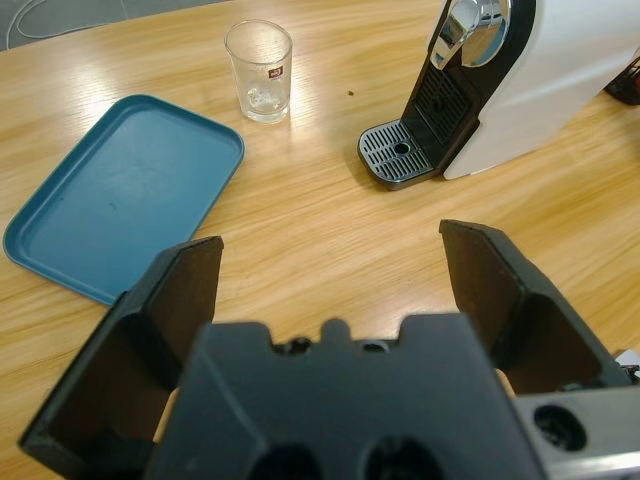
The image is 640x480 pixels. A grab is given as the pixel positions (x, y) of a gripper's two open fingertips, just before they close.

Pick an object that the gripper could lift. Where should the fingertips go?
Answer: [[221, 67], [299, 68]]

